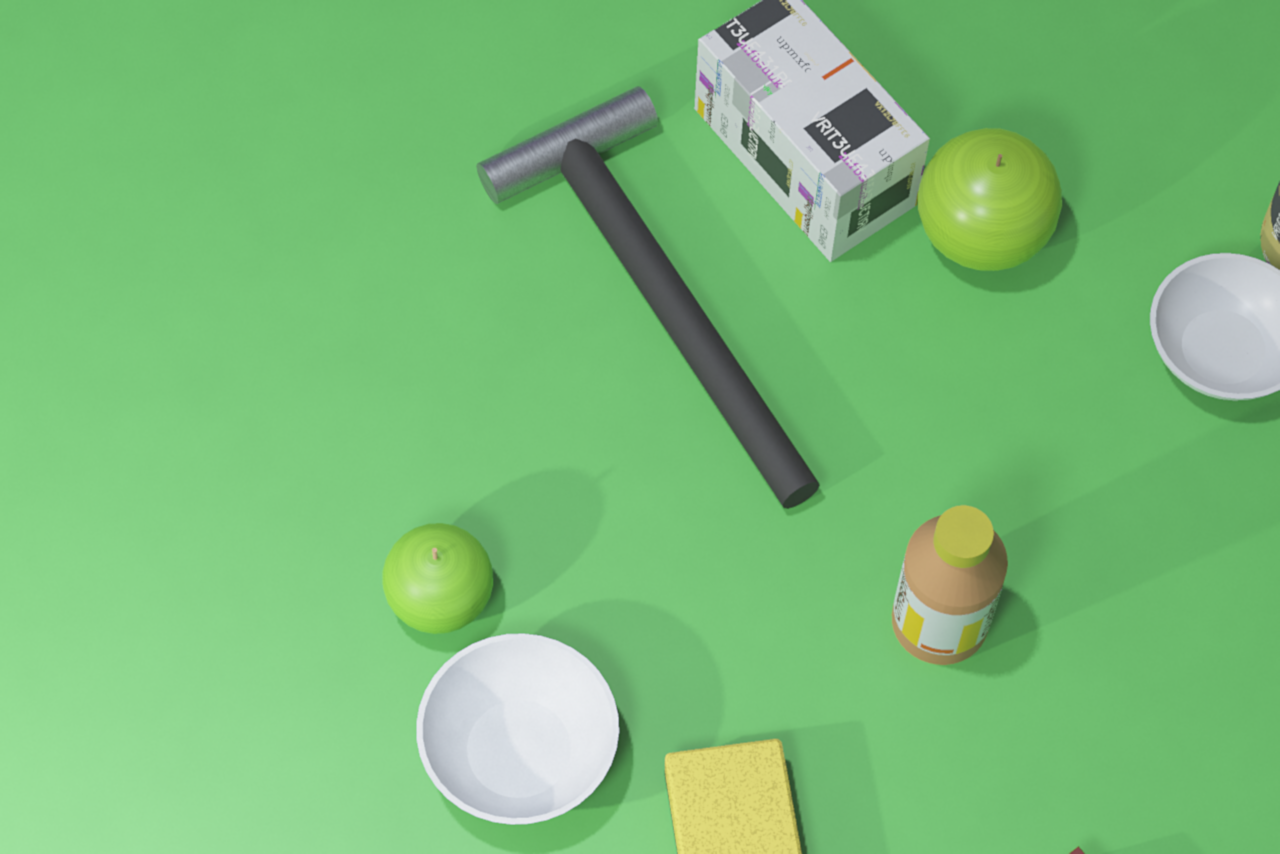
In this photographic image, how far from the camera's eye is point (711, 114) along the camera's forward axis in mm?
1769

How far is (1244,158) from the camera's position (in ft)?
5.835

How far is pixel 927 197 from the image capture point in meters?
1.701

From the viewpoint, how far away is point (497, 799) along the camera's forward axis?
1.582 metres

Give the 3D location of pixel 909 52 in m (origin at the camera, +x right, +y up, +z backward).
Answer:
(0.166, 0.231, -1.809)

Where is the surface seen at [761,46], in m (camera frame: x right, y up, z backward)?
(0.071, 0.222, -1.717)

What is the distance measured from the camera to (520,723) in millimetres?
1605

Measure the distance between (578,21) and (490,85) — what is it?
7.1 cm

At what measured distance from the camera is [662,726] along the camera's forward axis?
1610 millimetres

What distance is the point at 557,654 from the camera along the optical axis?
1.595m

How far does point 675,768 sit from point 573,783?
57 mm

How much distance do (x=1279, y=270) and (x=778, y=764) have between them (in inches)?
17.13

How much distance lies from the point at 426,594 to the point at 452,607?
16 mm

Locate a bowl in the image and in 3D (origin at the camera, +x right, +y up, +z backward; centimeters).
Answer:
[1221,325], at (34.1, 5.9, -172.2)

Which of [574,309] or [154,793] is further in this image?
[574,309]

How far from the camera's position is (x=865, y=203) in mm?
1706

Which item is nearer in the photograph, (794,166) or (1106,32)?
(794,166)

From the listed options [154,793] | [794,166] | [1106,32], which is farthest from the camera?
[1106,32]
